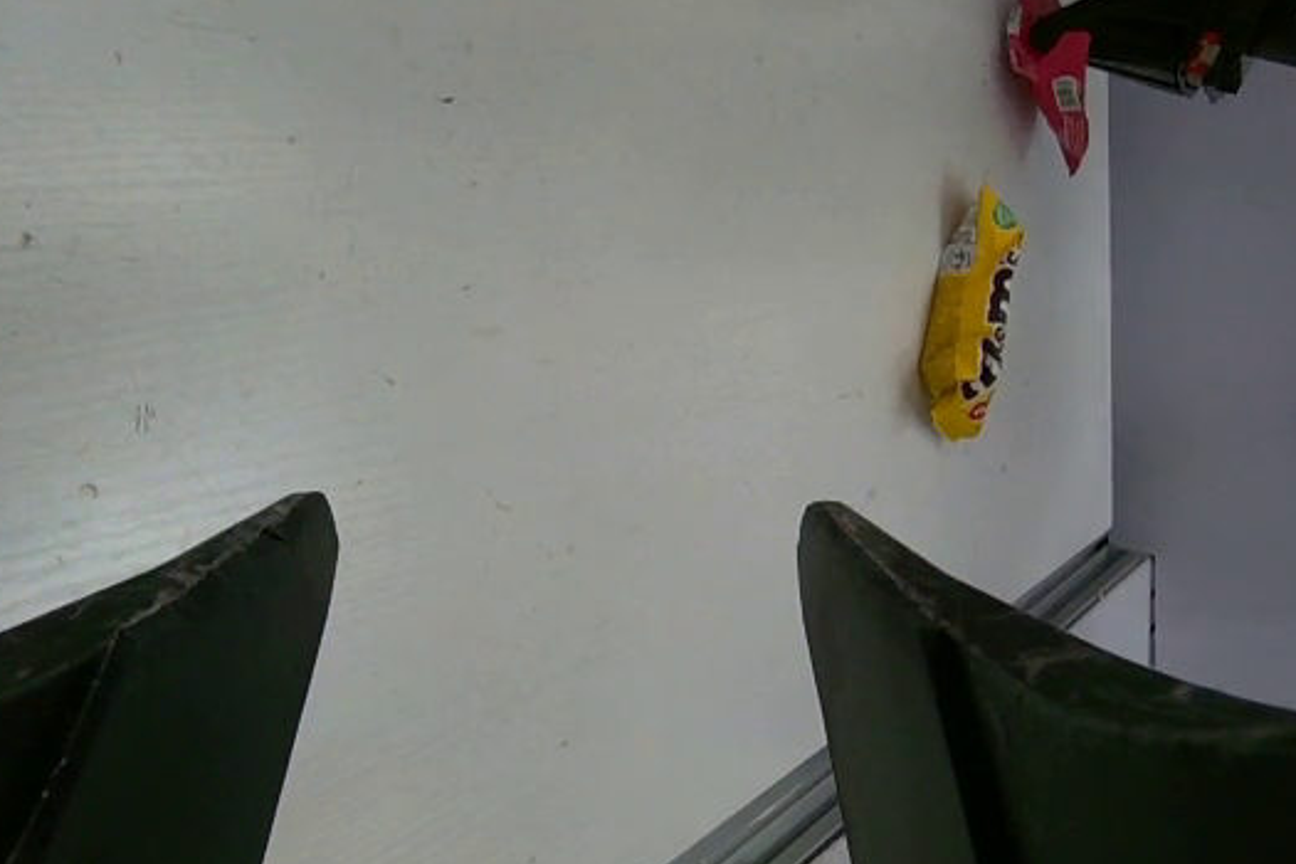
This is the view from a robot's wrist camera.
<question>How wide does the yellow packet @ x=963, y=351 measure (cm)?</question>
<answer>Looks like 3.5 cm.</answer>
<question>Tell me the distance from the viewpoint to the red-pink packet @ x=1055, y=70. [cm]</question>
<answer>Approximately 51.4 cm.</answer>
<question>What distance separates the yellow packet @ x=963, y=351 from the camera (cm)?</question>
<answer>Roughly 46.0 cm from the viewpoint.</answer>
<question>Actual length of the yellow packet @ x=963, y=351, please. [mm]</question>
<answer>124 mm, roughly.</answer>
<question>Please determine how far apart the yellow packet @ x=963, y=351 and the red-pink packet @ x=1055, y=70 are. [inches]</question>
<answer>~7.0 in</answer>
